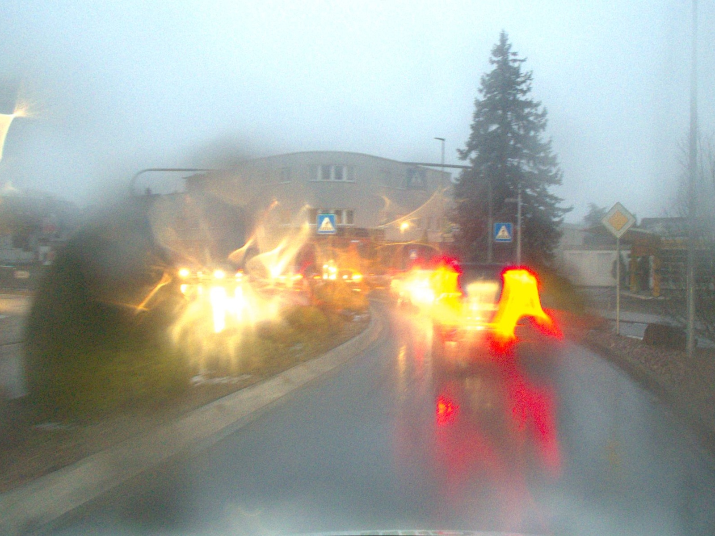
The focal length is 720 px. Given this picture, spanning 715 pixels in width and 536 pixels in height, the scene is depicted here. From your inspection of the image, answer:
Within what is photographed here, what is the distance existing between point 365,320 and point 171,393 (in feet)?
40.9

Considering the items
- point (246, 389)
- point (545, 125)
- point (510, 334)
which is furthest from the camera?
point (545, 125)

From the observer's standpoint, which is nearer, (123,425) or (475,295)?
(123,425)

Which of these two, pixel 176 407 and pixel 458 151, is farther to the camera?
pixel 458 151

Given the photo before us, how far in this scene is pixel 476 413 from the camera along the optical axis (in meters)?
12.4

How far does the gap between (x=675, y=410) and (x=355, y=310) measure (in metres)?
12.4

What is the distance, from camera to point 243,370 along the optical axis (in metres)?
9.20

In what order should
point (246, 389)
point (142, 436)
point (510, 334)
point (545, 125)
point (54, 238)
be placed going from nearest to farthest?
1. point (142, 436)
2. point (54, 238)
3. point (246, 389)
4. point (510, 334)
5. point (545, 125)

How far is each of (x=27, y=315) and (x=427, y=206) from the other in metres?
65.9

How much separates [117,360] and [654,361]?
27.4 feet

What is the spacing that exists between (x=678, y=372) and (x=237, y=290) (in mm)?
40396

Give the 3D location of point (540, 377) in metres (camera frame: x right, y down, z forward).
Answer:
(3.12, 1.78, 12.23)

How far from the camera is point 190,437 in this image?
635 cm

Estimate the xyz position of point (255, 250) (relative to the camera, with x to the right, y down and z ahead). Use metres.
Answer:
(-9.44, -1.53, 66.95)

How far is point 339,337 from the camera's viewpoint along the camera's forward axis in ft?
46.3

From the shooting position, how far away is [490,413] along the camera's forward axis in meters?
12.3

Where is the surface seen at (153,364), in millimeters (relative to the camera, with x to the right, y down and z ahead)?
(-1867, 844, 6674)

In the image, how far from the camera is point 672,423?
7.30 metres

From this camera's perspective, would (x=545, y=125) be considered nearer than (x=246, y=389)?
No

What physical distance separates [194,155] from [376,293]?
11.7 meters

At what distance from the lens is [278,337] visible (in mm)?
10463

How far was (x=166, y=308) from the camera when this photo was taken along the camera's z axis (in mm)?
6807

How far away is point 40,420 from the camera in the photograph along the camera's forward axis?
22.1ft
